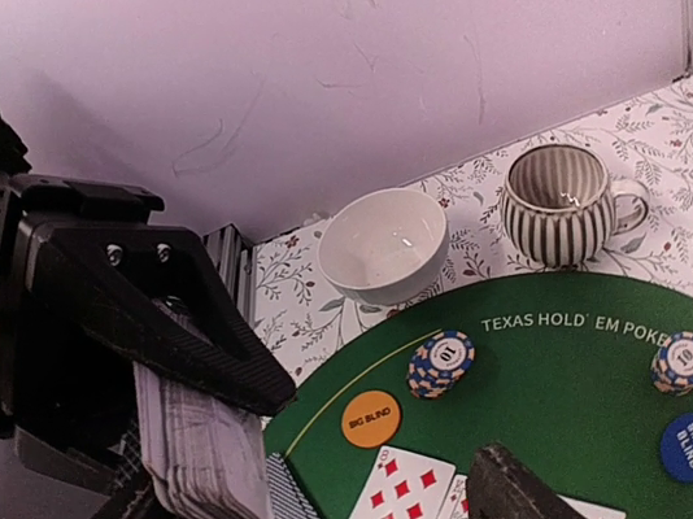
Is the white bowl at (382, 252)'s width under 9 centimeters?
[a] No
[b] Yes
[a]
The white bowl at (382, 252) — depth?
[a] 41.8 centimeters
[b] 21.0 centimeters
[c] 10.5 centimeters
[a]
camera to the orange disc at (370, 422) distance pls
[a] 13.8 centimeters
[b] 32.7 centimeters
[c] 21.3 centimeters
[b]
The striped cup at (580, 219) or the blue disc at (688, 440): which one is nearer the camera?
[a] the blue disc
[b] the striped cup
[a]
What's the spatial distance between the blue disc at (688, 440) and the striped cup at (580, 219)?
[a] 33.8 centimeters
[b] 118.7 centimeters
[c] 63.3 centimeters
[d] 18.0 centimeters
[d]
